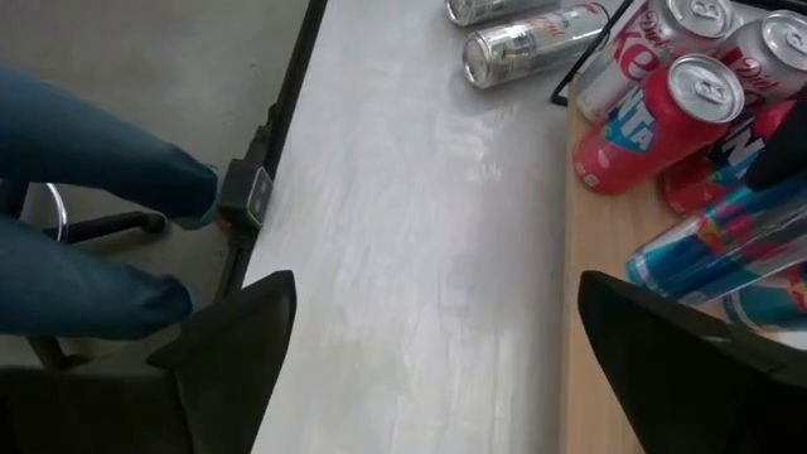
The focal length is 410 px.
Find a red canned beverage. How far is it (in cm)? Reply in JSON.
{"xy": [673, 114], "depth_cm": 26.9}
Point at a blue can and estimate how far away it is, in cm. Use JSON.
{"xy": [738, 241], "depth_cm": 23.5}
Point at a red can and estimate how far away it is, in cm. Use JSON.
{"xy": [704, 177], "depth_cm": 33.4}
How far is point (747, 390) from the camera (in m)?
0.065
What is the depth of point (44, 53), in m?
1.301
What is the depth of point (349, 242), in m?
0.379
